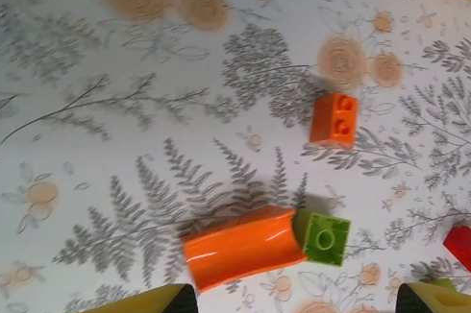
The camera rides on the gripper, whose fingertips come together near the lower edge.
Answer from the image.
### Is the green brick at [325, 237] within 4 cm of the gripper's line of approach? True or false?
false

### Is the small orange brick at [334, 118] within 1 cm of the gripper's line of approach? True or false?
false

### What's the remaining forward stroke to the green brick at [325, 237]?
13.4 cm

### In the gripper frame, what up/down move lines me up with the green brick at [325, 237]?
down: 8.1 cm

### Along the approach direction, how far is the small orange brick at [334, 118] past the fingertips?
16.3 cm

